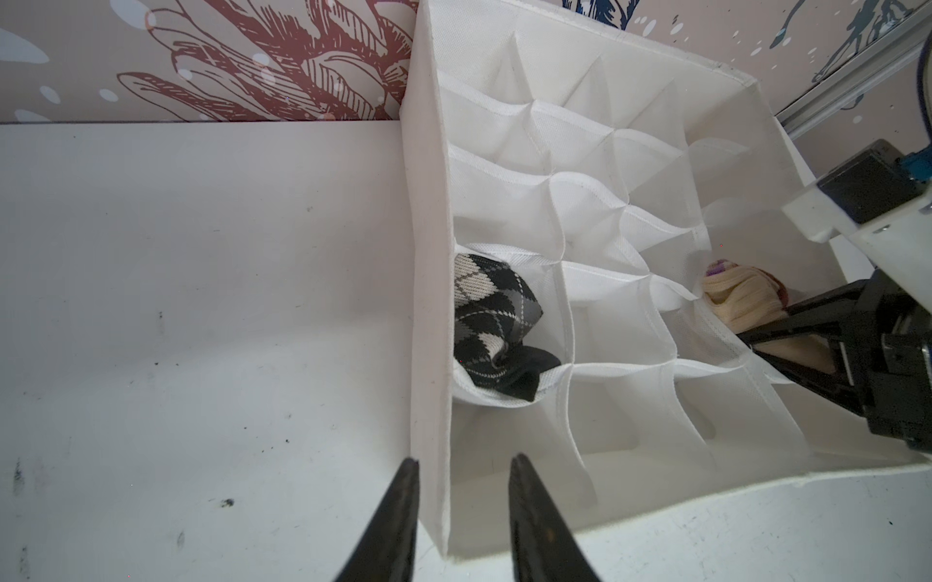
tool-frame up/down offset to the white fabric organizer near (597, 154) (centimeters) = 6 up
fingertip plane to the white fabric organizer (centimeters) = 23
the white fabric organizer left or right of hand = right
